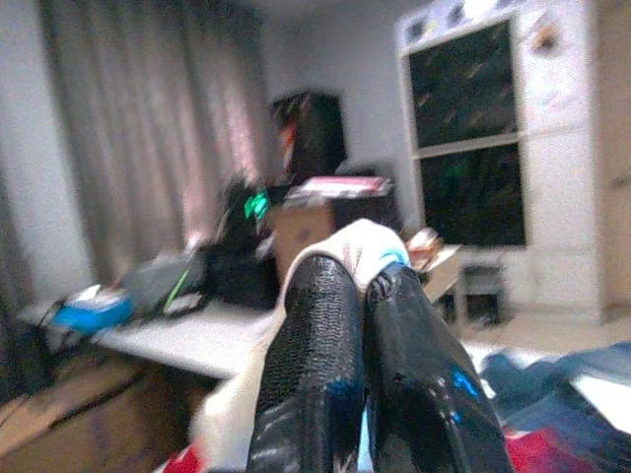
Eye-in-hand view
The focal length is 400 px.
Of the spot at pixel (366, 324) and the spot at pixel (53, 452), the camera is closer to the spot at pixel (366, 324).
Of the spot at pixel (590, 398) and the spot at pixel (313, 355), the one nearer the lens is the spot at pixel (313, 355).
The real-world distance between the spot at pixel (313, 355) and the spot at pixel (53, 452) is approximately 117.0 centimeters.
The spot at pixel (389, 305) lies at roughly 7.2 centimeters from the camera.
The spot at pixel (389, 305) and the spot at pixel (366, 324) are 0.6 centimeters apart.
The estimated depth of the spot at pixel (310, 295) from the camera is 7.4 centimeters.
